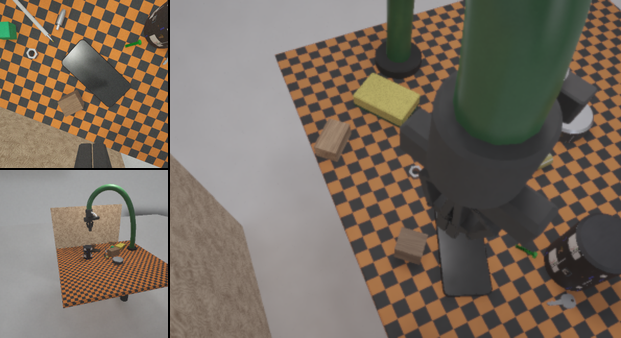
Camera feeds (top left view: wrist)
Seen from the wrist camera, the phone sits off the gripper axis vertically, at 46mm up.
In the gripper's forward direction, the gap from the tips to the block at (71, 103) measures 142mm.
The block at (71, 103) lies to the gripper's left.
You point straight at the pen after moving 113mm to the left and 150mm up.
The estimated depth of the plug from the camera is 274mm.
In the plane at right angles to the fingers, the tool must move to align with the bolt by 83mm to the right and 104mm up.
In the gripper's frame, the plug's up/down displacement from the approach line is 150mm up.
